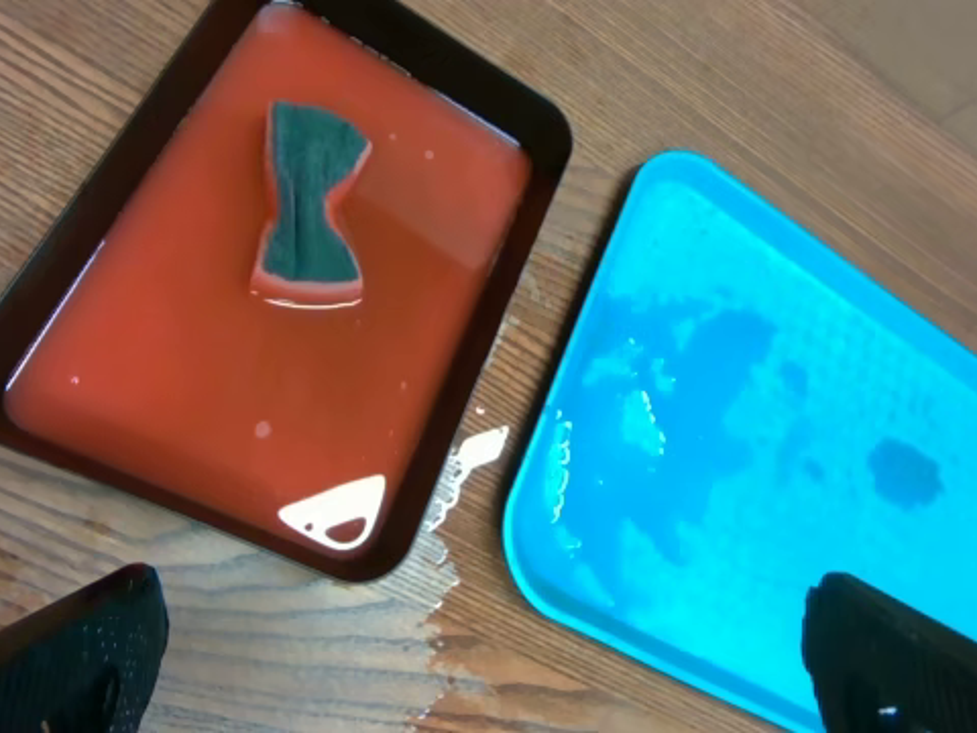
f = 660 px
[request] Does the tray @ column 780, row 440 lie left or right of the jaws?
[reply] Right.
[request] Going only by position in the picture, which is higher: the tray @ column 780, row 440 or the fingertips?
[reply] The tray @ column 780, row 440.
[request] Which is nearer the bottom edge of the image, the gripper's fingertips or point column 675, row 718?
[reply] Point column 675, row 718.
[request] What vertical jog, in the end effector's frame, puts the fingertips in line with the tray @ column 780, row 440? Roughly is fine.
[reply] Down by 156mm.
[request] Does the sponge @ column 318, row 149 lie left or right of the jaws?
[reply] Left.
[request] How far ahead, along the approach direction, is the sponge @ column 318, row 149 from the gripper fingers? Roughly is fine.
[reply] 255mm.
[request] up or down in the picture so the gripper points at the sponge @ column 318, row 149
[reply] Up.
